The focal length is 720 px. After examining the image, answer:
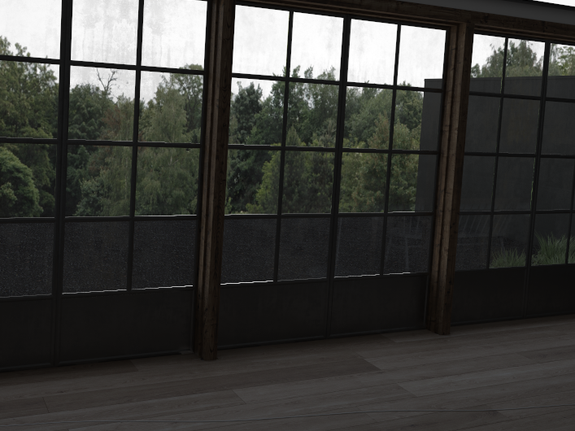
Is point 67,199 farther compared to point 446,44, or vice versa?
point 446,44

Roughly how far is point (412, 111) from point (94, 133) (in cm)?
218

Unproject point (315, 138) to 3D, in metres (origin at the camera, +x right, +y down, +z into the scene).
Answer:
(0.18, -0.50, 4.61)

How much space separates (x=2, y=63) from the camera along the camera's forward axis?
3674 millimetres

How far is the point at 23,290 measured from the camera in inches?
154

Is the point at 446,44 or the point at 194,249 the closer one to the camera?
the point at 194,249

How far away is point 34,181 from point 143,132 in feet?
2.16

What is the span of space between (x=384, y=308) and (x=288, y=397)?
140 centimetres

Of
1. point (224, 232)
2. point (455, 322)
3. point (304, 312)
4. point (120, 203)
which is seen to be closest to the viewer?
point (120, 203)

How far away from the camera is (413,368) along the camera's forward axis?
4.44 meters

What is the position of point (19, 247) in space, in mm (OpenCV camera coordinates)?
(-1455, 174, 3869)

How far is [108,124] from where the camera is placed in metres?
3.98

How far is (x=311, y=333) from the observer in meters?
4.83

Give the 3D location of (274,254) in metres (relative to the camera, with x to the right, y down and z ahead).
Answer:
(-0.08, 0.25, 4.60)

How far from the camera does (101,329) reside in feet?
13.6

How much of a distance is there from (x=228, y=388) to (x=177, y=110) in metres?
1.60

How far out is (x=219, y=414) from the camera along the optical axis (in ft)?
11.8

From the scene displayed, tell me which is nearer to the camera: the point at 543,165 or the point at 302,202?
the point at 302,202

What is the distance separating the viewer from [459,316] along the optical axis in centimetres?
540

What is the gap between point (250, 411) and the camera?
3671mm

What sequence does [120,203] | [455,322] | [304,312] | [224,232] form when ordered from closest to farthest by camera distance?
[120,203] → [224,232] → [304,312] → [455,322]

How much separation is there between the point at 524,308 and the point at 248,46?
305 centimetres

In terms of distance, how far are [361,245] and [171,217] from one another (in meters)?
1.37
